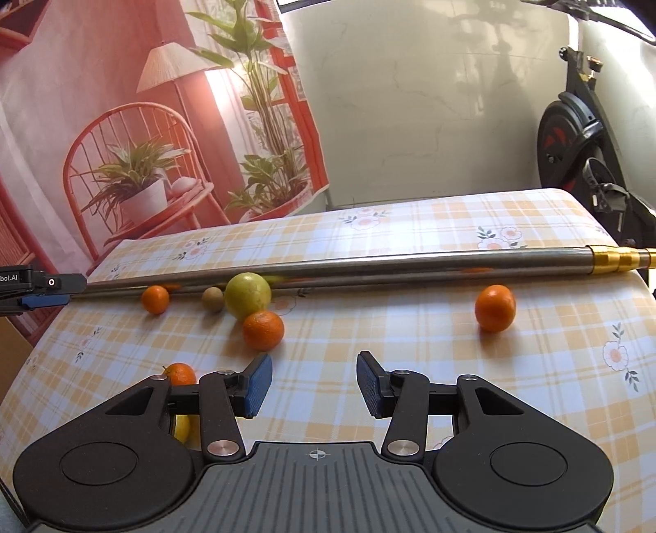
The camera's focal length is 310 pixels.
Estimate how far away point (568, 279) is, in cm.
22.4
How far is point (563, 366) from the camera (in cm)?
17.1
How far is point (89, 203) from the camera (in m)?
0.614
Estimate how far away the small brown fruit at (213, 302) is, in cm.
33.4
